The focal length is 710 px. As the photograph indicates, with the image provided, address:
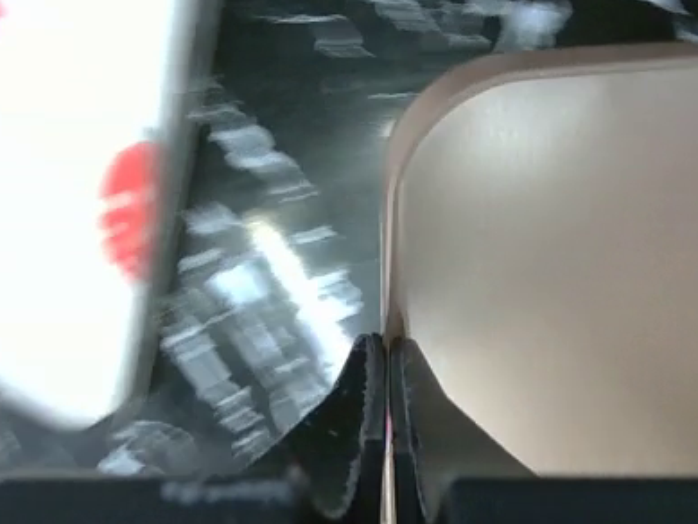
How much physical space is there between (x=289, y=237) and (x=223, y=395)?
9.9cm

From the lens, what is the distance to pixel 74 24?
0.908ft

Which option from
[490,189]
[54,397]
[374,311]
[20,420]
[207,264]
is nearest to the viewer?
[490,189]

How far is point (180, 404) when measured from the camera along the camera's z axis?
35.6 centimetres

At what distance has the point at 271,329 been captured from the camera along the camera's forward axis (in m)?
0.310

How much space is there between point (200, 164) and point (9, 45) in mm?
94

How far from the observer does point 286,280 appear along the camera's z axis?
0.968ft

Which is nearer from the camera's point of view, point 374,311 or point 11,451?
point 374,311

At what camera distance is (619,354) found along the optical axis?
0.189 metres

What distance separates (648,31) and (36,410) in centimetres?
36.7

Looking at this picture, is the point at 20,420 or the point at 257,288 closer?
the point at 257,288

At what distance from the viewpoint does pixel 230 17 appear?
9.97 inches

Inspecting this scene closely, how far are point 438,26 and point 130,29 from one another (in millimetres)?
119

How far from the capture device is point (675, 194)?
0.584ft

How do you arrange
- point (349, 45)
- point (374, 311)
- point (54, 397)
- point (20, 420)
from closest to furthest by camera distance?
point (349, 45) < point (374, 311) < point (54, 397) < point (20, 420)

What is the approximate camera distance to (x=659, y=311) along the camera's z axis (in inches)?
7.32

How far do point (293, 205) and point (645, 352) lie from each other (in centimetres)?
14.4

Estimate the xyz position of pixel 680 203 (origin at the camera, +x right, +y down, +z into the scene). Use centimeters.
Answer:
(8.7, -1.5, 17.9)

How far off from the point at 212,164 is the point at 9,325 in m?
0.165

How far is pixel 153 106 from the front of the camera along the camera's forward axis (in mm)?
278

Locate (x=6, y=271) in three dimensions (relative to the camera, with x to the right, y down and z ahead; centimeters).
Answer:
(-16.9, 0.5, 35.7)

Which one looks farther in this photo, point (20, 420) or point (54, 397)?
point (20, 420)

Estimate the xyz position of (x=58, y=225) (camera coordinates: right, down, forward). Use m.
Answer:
(-0.132, -0.017, 0.329)
